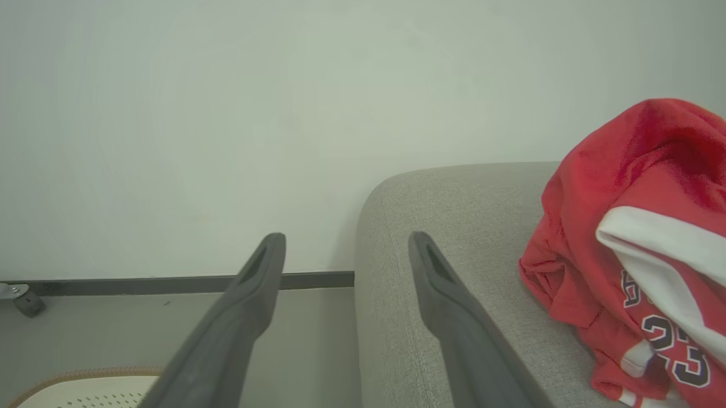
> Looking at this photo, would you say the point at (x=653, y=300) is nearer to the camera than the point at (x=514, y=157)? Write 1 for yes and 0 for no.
1
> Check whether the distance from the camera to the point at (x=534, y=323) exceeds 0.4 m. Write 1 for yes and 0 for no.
0
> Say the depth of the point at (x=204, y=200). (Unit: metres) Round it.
0.61 m.
